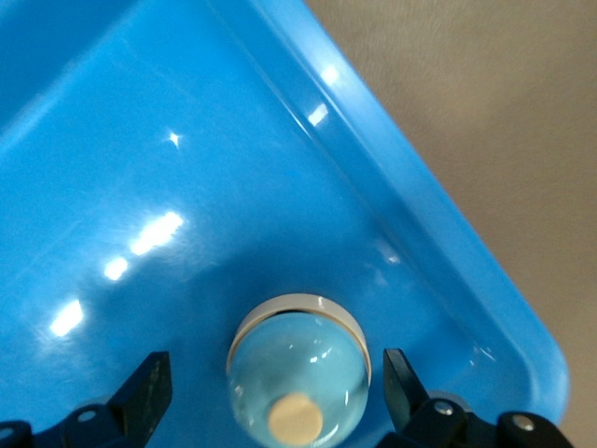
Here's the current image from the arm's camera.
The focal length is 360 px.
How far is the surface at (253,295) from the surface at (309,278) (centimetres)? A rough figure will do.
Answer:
approx 3 centimetres
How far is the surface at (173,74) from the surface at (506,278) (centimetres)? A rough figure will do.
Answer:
approx 15 centimetres
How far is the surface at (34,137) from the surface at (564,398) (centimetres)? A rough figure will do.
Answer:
approx 24 centimetres
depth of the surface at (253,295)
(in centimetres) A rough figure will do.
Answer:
That's 17 centimetres.
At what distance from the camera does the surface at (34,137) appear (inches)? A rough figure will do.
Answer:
It's about 6 inches away.
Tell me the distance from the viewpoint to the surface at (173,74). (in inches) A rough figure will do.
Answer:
Somewhere near 6 inches.
